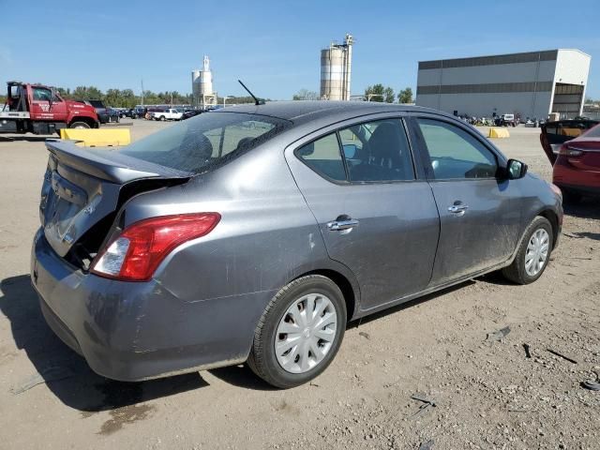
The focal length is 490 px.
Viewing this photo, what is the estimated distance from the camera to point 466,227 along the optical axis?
363 centimetres

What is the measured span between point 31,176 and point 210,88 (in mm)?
71238

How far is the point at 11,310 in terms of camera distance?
378cm

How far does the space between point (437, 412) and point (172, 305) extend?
155 centimetres

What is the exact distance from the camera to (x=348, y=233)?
286 cm

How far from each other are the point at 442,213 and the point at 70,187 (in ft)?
7.87

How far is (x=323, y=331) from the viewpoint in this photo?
9.57 feet

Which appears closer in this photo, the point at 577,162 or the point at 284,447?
the point at 284,447

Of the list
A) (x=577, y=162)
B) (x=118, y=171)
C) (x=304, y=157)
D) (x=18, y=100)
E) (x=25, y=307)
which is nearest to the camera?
(x=118, y=171)

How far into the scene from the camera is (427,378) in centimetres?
302

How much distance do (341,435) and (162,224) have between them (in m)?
1.40

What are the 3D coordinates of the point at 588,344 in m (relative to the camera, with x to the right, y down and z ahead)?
(2.05, 0.85, 3.47)

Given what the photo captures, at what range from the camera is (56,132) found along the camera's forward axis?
20609 mm

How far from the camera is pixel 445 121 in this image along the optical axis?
3.76m

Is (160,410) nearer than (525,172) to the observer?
Yes

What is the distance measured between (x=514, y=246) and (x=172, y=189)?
3.14 metres

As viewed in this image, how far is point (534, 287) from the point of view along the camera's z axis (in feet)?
15.1

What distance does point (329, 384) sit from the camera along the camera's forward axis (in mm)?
2943

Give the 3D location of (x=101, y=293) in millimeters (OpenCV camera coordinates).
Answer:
(-921, 320, 2268)

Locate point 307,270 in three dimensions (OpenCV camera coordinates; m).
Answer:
(0.04, 0.25, 2.69)

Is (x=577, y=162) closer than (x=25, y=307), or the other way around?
(x=25, y=307)

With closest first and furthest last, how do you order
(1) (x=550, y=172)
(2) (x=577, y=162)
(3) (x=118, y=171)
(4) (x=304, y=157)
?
(3) (x=118, y=171), (4) (x=304, y=157), (2) (x=577, y=162), (1) (x=550, y=172)

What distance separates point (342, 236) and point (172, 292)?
1033 millimetres
